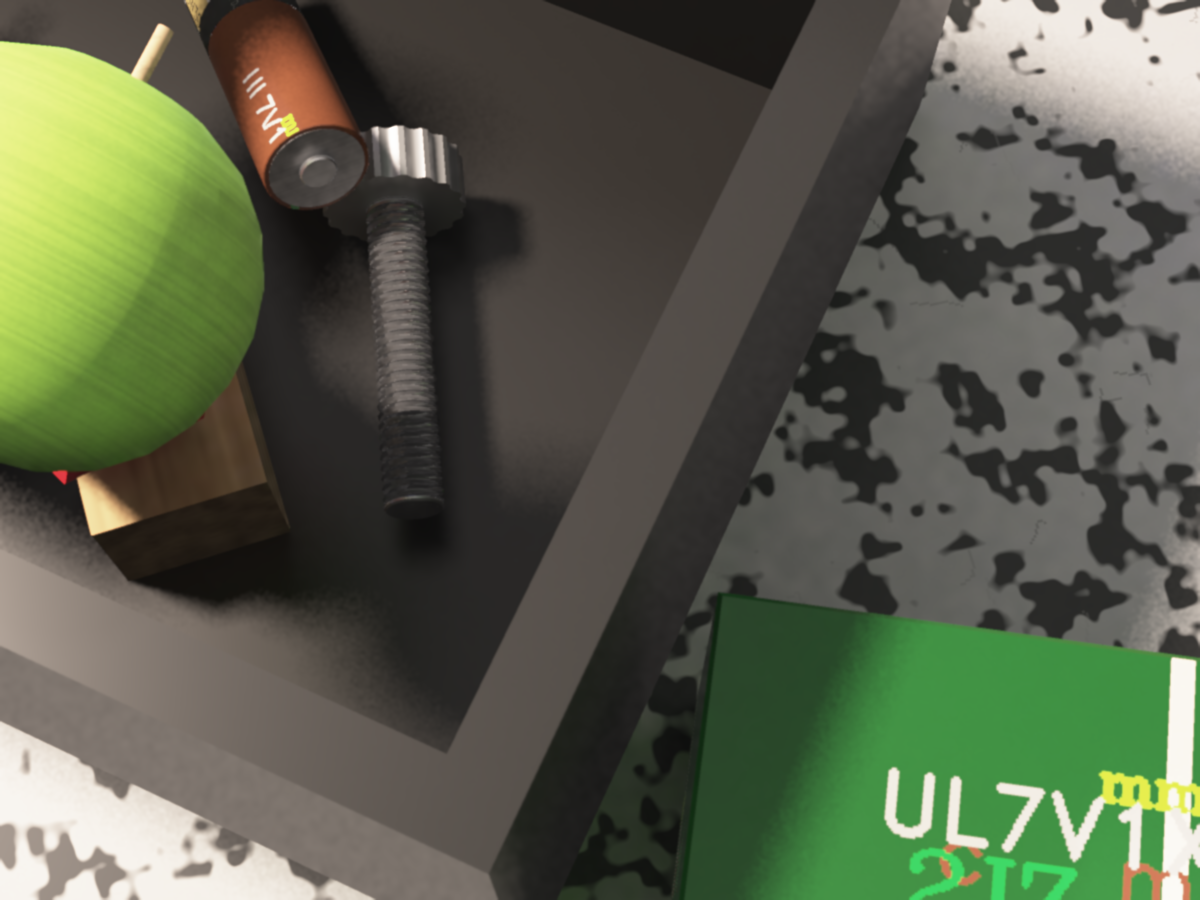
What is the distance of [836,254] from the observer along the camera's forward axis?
0.36 meters

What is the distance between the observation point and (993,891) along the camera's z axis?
283 millimetres

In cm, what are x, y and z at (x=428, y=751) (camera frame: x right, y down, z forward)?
(-2.2, 3.9, 24.6)

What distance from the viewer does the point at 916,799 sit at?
288 millimetres

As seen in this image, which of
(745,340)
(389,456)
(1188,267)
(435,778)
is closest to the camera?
(435,778)

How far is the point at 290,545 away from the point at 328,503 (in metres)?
0.01

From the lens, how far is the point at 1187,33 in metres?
0.42

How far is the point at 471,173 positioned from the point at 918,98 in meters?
0.10

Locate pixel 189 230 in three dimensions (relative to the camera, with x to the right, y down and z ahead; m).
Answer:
(-0.056, -0.030, 0.263)

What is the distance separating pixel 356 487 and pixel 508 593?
0.04 meters

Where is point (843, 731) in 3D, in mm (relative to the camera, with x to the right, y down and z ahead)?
(37, 43, 292)

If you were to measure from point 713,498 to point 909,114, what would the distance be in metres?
0.11

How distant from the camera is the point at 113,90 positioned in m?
0.27

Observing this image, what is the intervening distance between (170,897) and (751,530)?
0.431 feet

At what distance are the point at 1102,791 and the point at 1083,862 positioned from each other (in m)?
0.01

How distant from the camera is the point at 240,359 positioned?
0.29m

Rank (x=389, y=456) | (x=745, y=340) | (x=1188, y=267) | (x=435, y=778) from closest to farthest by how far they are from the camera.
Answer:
(x=435, y=778), (x=745, y=340), (x=389, y=456), (x=1188, y=267)

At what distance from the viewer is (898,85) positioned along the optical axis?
0.34 m

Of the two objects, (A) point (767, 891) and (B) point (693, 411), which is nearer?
(B) point (693, 411)

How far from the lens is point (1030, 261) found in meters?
0.40

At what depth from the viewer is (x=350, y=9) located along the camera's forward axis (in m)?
0.42

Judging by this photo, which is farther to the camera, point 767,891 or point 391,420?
point 391,420
